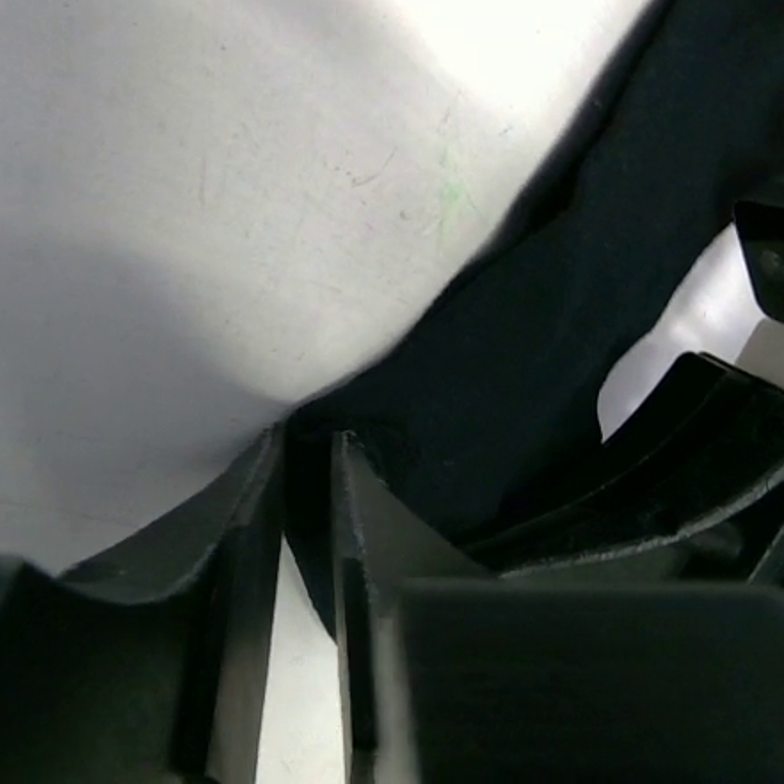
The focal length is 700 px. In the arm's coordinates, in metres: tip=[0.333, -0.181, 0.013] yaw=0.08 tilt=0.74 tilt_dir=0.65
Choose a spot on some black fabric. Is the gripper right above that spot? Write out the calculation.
Black fabric: pixel (776, 29)
Spot straight below the gripper: (296, 437)
Offset right in the image ≈ 0.149 m
Offset up in the image ≈ 0.077 m
Image right, in the arm's axes = (cos(yaw), sin(yaw)) = (cos(0.08), sin(0.08)) = (0.997, 0.080)
Image up, in the arm's axes = (-sin(yaw), cos(yaw)) = (-0.080, 0.997)
Move = offset right * image right + offset up * image up = 0.149 * (0.997, 0.080) + 0.077 * (-0.080, 0.997) = (0.142, 0.089) m
New position = tip + move = (0.333, -0.181) + (0.142, 0.089) = (0.475, -0.092) m
Length of the move = sqrt(0.142^2 + 0.089^2) = 0.168 m
Lined up (within 0.02 m)? 0.168 >= 0.02, so no
